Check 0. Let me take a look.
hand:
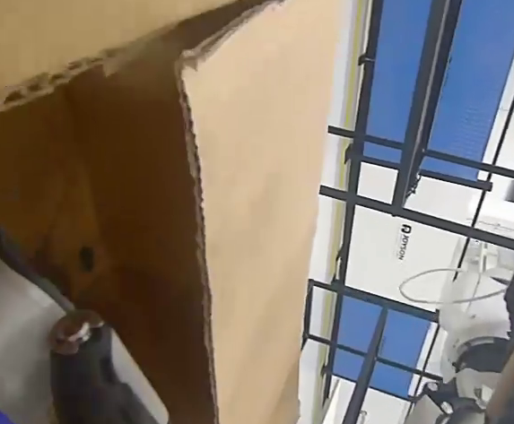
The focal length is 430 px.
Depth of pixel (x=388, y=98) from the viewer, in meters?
3.01m

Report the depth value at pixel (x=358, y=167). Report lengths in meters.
3.38m

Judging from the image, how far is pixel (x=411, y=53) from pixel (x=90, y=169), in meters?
2.92m

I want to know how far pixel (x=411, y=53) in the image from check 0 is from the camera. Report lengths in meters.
2.77m

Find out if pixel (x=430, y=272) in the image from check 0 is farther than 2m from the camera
Yes

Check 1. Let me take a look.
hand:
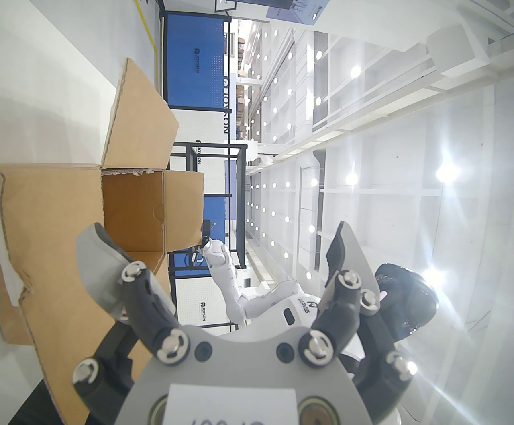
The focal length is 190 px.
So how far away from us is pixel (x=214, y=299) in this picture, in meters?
3.51m

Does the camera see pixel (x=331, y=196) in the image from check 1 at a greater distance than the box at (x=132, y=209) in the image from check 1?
Yes

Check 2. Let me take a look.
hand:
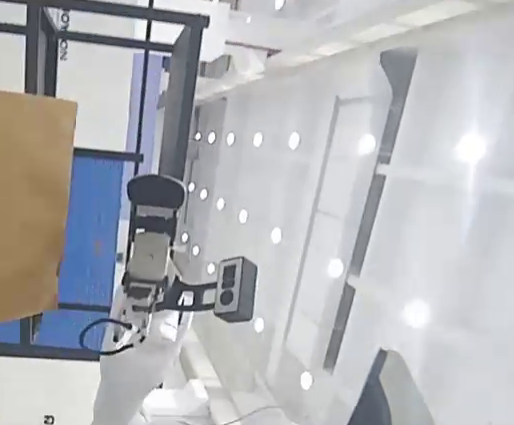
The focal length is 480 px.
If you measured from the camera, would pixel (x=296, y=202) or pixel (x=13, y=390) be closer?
Pixel (x=13, y=390)

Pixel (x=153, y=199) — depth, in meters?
0.51m

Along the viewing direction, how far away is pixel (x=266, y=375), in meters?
6.75m

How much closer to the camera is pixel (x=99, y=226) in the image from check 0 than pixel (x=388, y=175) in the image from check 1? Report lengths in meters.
3.74m

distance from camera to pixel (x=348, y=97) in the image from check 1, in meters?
4.55m

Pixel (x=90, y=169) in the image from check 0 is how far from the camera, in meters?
0.29m

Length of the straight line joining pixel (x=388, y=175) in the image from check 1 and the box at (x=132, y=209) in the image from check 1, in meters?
5.00m

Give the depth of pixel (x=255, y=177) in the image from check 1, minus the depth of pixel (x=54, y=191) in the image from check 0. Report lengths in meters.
8.14m

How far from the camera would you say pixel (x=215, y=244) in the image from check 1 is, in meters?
0.85m

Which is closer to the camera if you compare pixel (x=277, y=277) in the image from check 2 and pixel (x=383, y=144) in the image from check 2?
Pixel (x=383, y=144) in the image from check 2

